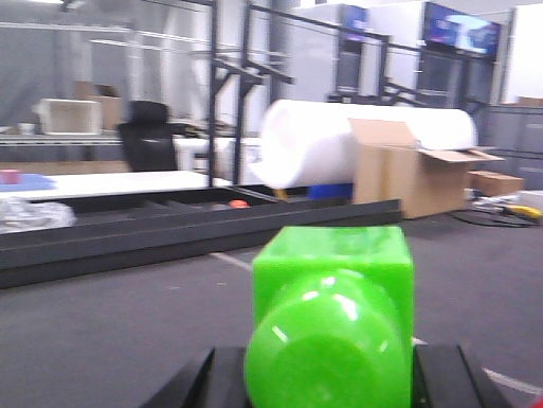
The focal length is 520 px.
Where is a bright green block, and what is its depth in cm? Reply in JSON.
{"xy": [328, 362], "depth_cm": 9.0}
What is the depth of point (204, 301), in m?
1.05
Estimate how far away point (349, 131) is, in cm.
198.3
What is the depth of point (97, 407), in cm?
66.7
